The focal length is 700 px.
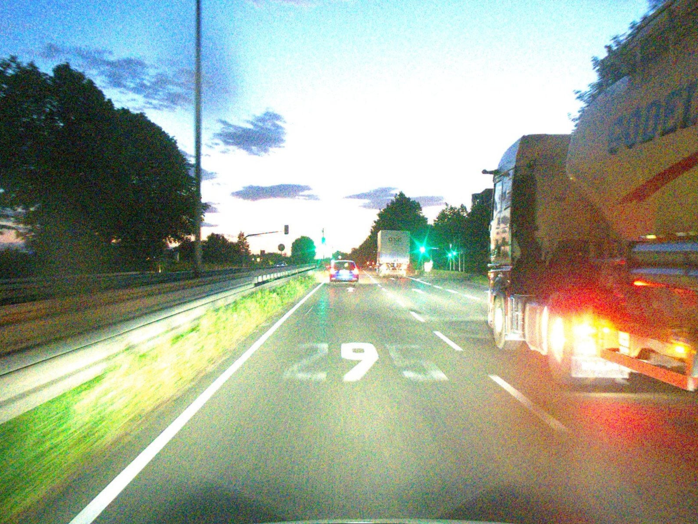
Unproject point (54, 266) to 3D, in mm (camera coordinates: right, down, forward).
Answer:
(-18490, 274, 44495)

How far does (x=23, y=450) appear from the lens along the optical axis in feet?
15.5

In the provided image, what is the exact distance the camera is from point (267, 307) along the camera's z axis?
1825 cm

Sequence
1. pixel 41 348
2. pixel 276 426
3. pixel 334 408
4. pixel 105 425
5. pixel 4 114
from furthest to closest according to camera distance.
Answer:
pixel 4 114 > pixel 334 408 > pixel 276 426 > pixel 105 425 > pixel 41 348

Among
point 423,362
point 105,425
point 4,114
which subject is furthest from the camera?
point 4,114

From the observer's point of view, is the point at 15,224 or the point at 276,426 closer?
the point at 276,426

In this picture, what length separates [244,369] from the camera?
9.96 metres

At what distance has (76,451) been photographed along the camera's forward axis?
5.29 meters

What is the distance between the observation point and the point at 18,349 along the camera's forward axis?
5108mm

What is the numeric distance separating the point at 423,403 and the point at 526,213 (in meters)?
4.61

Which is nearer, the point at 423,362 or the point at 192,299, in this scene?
the point at 423,362

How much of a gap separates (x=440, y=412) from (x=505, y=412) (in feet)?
2.23

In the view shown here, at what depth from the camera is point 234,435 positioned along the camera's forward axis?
635 cm

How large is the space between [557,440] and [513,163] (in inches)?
275

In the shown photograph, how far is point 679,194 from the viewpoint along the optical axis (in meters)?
6.05

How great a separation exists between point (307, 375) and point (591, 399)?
3611mm

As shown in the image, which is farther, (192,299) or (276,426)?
(192,299)

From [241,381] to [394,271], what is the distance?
2034 inches

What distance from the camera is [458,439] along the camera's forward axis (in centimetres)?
609

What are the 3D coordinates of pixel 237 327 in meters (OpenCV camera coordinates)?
(-2.19, 1.23, 13.91)

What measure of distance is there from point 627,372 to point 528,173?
4263 mm

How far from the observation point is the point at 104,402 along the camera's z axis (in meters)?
6.16

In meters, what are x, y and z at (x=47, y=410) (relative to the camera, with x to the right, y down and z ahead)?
(-2.35, 1.10, 5.52)
